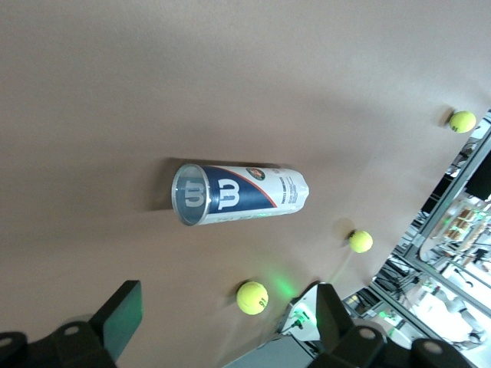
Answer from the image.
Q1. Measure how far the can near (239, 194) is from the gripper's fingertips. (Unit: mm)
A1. 210 millimetres

